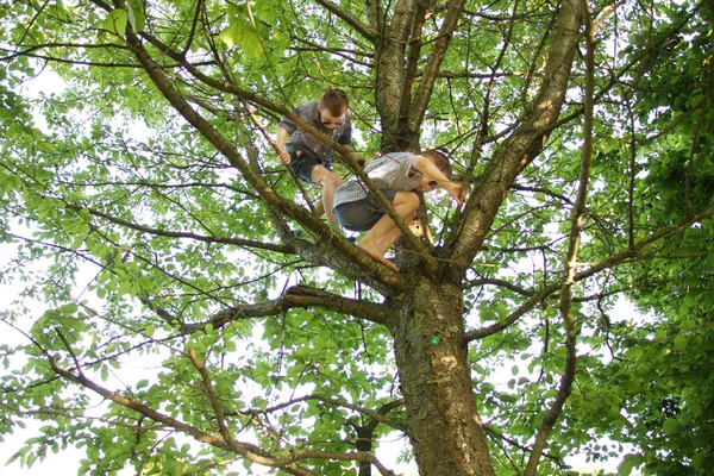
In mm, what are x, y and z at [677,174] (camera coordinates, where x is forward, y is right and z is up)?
(4250, 2393, 475)

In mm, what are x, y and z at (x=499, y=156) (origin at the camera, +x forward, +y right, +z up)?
(3143, 785, 450)

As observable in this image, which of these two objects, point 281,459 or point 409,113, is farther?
point 409,113

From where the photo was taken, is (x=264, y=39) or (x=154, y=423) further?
(x=264, y=39)

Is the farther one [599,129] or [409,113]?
[599,129]

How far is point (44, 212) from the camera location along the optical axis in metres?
2.62

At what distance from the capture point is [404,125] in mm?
3555

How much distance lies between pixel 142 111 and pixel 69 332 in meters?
3.61

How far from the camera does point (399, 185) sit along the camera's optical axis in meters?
3.18

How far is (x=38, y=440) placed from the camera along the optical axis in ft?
7.77

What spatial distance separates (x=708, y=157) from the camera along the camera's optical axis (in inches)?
134

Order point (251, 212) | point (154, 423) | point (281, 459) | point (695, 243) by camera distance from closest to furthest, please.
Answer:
point (281, 459), point (154, 423), point (695, 243), point (251, 212)

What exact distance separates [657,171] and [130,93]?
3949 millimetres

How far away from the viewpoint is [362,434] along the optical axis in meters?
3.31

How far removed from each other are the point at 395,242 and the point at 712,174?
2.13 metres

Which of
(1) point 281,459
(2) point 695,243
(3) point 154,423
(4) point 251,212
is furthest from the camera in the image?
(4) point 251,212

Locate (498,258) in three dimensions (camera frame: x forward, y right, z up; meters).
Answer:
(4.30, 1.07, -0.16)

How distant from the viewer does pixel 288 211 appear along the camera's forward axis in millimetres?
2359

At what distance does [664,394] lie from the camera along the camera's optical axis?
8.67ft

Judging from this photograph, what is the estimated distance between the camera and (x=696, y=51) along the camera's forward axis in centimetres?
299

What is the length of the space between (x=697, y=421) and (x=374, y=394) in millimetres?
2310

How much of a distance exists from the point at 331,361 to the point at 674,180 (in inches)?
120

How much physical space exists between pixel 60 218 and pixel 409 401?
6.47ft
